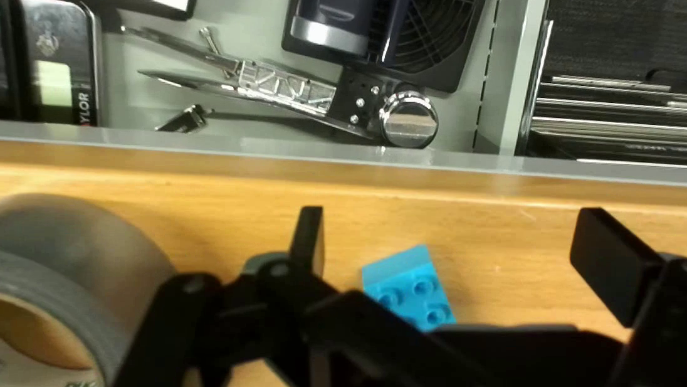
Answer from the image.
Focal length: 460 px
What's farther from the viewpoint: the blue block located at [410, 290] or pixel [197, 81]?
pixel [197, 81]

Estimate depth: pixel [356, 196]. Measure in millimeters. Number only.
228

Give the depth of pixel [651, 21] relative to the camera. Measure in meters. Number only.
1.049

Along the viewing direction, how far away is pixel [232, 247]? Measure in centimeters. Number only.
23.9

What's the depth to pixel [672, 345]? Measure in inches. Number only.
3.1

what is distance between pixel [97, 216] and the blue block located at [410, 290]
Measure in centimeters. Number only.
15.4

